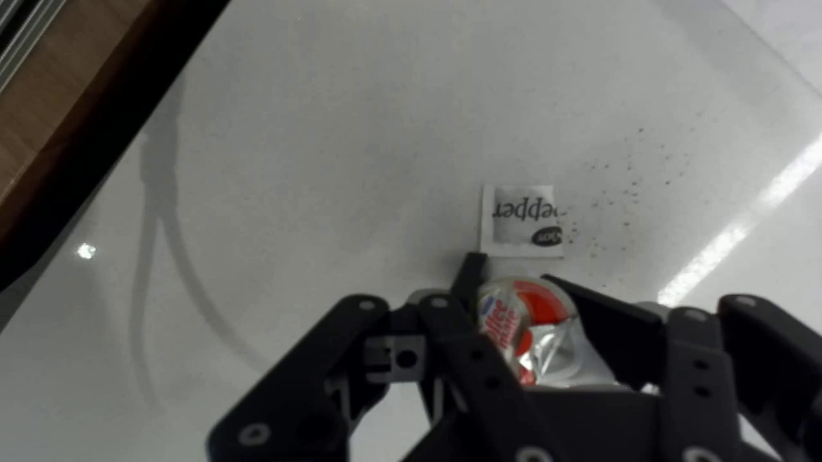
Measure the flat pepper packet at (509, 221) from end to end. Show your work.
Real span ≈ 2.8 cm
Edge pixels: (480, 221), (559, 221)
Apparent span = 559 - 480 = 79 px
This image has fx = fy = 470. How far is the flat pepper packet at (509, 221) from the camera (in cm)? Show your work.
Depth = focal length * real span / apparent span = 470 * 2.8 / 79 = 16.7 cm
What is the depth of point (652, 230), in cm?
16.4
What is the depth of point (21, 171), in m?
0.289
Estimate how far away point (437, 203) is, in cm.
16.8
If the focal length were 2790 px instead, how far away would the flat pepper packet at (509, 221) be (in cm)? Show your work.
Depth = focal length * real span / apparent span = 2790 * 2.8 / 79 = 98.9 cm
